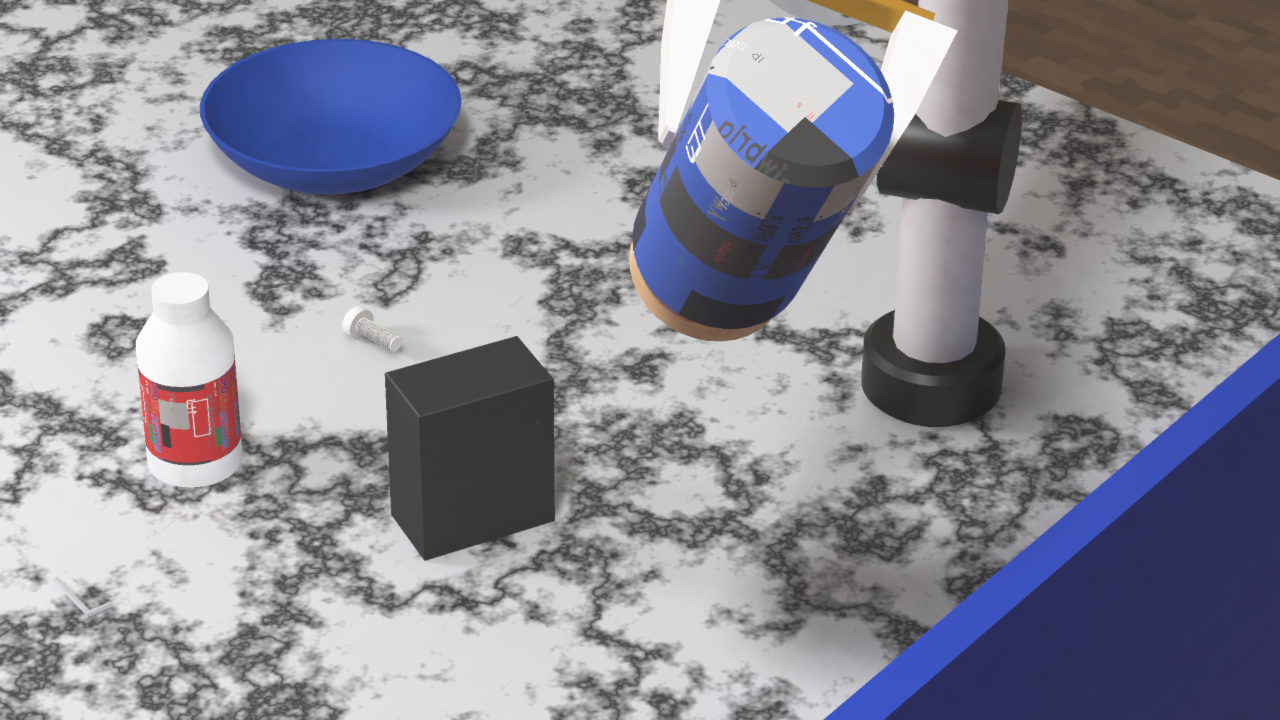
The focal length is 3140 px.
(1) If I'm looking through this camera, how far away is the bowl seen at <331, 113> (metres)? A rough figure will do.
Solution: 2.0 metres
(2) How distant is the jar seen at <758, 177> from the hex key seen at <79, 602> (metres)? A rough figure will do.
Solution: 0.6 metres
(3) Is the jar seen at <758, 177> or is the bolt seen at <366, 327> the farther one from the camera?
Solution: The bolt
